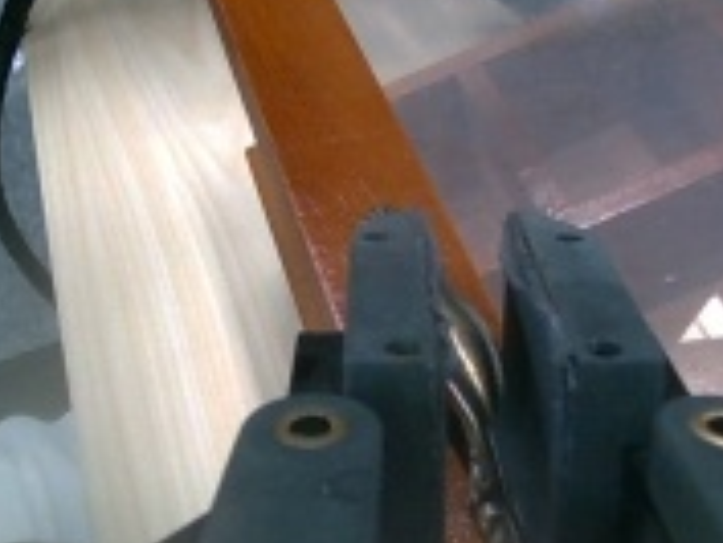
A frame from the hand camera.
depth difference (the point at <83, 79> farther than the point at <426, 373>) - 289 mm
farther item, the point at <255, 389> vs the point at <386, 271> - The point at <255, 389>
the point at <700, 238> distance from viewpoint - 177 mm
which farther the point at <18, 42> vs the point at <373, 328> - The point at <18, 42>
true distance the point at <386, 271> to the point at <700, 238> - 105 mm
